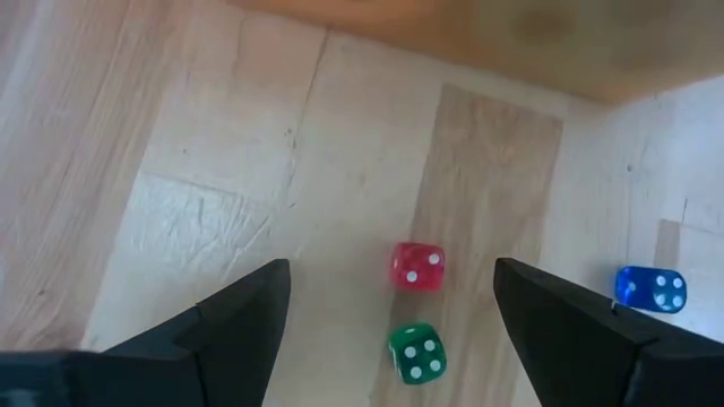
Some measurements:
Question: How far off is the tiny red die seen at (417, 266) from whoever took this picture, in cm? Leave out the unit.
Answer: 10.6

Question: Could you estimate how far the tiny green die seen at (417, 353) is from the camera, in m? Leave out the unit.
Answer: 0.104

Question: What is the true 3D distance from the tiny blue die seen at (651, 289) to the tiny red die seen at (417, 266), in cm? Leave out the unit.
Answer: 7.7

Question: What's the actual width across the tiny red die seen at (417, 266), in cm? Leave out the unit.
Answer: 1.6

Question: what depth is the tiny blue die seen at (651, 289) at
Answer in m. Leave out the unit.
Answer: 0.116

